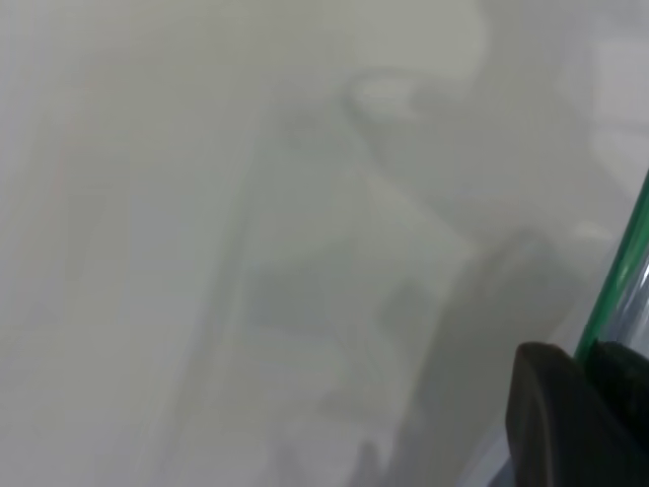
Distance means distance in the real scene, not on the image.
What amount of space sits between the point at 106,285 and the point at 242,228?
0.063 m

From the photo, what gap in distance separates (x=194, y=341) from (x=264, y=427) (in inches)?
1.84

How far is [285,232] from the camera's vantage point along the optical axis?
0.934 ft

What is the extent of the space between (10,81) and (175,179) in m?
0.097

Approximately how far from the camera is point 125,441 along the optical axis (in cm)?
24.2

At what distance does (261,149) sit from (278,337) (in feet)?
0.316

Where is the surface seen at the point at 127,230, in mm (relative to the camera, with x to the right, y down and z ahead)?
(-91, -9, 280)

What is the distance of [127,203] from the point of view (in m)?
0.285

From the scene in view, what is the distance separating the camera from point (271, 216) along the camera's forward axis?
0.945 ft

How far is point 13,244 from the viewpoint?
0.277 m

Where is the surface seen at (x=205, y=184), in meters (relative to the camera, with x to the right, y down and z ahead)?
(-0.059, -0.031, 0.293)

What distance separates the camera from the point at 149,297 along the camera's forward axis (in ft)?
0.879

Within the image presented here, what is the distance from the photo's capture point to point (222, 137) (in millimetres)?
305

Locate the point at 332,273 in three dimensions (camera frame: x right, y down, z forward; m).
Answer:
(0.000, 0.010, 0.277)

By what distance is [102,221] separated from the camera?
0.281 meters

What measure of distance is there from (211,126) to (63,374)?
133 mm

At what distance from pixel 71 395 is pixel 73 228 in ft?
0.243

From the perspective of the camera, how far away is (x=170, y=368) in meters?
0.254
